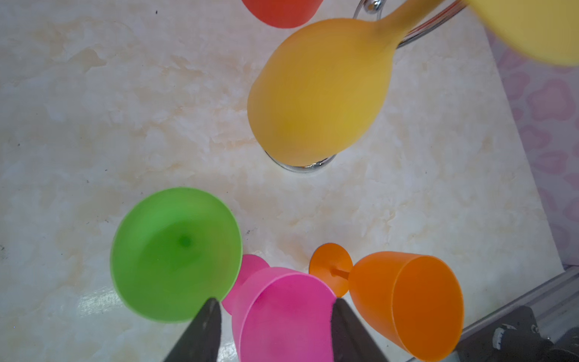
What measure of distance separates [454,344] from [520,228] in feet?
1.54

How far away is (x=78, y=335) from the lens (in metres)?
0.27

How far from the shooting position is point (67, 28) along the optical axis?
299 mm

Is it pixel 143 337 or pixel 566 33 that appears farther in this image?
pixel 143 337

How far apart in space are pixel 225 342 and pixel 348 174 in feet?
0.94

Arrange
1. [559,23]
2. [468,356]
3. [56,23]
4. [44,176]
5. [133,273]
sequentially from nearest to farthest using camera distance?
[559,23] → [133,273] → [44,176] → [56,23] → [468,356]

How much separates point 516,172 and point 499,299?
0.866ft

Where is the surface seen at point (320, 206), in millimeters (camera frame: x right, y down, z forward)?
(45, 36, 397)

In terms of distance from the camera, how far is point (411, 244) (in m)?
0.45

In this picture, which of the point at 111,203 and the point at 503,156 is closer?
the point at 111,203

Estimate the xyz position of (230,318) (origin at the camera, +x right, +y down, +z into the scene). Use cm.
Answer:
(-7.7, 16.4, 32.5)

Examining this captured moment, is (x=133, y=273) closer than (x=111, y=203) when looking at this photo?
Yes

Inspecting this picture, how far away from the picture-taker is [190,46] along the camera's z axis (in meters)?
0.36

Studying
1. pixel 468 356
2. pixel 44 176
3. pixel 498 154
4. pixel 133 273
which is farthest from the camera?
pixel 498 154

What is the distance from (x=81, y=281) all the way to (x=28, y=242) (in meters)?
0.07

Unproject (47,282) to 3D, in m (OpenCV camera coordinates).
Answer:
(-0.263, 0.103, 0.261)

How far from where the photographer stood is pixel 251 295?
0.624ft

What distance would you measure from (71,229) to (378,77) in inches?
13.56

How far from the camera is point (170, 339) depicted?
0.978 feet

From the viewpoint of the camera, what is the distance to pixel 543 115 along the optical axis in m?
0.63

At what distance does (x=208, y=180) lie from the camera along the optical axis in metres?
0.34

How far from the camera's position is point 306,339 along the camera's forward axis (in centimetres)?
22.2

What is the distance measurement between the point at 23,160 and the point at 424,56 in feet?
2.26
